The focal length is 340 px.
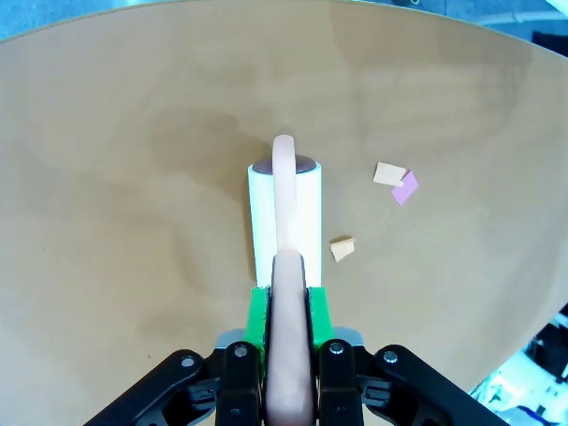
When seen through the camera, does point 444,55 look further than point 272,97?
Yes

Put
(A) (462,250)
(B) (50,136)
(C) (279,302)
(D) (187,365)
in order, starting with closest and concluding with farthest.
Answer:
(D) (187,365) < (C) (279,302) < (B) (50,136) < (A) (462,250)

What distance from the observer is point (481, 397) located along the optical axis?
29.28 inches

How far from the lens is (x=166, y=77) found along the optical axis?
19.9 cm

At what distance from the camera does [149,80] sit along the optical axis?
0.641ft

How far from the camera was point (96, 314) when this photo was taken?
0.717ft

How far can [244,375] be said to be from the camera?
93 mm

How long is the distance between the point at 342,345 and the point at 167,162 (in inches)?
6.48

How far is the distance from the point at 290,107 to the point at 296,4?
80mm

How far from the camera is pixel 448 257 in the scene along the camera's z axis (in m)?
0.35

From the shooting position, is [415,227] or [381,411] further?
[415,227]

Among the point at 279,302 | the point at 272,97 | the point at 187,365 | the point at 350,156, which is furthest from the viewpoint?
the point at 350,156

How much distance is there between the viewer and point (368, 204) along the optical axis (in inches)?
11.28

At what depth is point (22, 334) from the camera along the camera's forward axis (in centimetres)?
19.6

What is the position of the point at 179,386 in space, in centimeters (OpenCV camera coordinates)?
(-3.2, 5.3, 9.1)

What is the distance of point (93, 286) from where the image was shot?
0.21 m

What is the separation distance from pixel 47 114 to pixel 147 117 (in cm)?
6.9

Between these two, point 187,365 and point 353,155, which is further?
point 353,155

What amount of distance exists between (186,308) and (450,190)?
27.9 cm

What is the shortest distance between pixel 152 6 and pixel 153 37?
0.076 feet

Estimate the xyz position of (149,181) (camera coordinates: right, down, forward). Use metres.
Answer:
(-0.089, -0.021, 0.213)

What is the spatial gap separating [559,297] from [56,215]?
3.052 feet

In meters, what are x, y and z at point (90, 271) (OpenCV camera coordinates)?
(-0.136, 0.040, 0.210)
